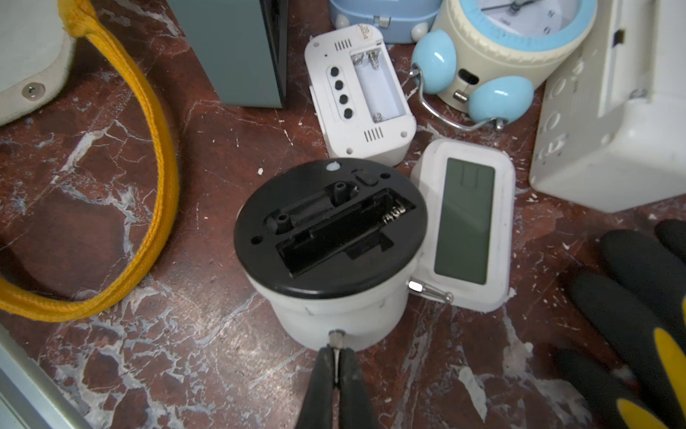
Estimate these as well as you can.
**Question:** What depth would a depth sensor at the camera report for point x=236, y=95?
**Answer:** 16.2 cm

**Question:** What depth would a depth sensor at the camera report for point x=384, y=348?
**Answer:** 15.2 cm

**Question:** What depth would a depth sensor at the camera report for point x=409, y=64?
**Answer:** 19.8 cm

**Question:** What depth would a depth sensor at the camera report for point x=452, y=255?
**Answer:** 13.5 cm

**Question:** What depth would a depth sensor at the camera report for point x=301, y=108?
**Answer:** 19.1 cm

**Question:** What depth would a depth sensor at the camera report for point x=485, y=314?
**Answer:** 15.8 cm

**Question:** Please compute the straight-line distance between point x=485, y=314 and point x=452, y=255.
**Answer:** 5.4 cm

